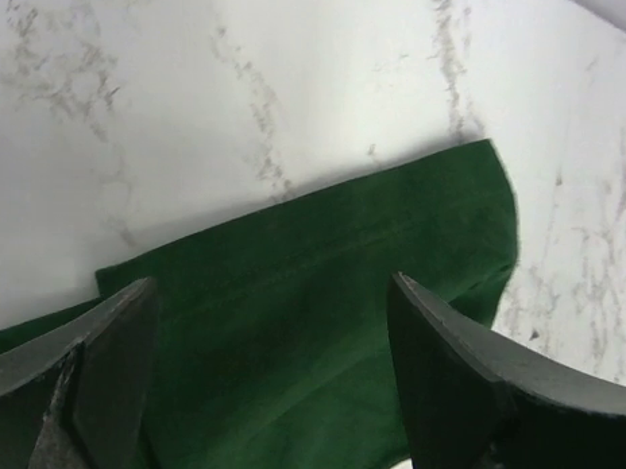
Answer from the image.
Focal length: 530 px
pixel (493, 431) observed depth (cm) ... 7.8
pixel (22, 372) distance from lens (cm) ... 8.0
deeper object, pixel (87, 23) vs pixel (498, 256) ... pixel (498, 256)
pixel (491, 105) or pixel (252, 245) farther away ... pixel (491, 105)
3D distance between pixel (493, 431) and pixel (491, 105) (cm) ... 20.3
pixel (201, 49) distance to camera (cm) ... 16.9
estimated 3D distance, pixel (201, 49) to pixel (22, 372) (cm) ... 12.2
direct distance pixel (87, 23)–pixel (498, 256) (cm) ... 18.3
